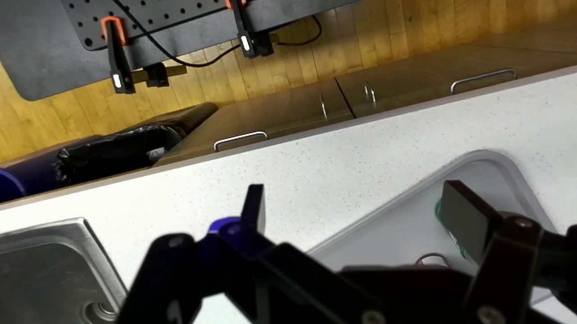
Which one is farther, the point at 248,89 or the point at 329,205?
the point at 248,89

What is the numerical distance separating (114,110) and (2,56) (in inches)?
37.45

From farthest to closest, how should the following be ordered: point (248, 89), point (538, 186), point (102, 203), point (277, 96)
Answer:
point (248, 89), point (277, 96), point (102, 203), point (538, 186)

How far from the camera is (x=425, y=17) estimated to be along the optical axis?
1191 mm

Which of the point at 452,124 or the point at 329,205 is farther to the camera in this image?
the point at 329,205

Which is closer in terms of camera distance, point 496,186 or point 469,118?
point 469,118

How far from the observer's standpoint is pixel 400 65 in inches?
42.35

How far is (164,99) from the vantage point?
1.378 m

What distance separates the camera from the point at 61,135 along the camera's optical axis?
146.9cm

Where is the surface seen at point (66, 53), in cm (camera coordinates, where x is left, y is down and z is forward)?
(34.6, -16.1, 50.6)

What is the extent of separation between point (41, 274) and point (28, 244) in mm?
249

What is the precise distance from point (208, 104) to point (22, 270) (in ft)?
2.599

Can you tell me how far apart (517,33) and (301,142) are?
0.925m

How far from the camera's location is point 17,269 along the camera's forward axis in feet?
2.455

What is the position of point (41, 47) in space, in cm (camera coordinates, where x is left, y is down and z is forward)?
(38.2, -17.1, 50.4)

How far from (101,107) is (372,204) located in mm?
1330

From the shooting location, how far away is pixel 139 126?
0.919 meters

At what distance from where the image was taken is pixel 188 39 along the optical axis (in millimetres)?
485

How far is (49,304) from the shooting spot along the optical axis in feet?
2.634

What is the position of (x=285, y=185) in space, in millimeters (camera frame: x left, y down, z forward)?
(9, 42, 512)

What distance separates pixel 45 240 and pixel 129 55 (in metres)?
0.362

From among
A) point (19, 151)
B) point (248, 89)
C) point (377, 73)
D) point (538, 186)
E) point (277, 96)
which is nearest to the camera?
point (538, 186)

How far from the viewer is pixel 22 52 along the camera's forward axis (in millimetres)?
509
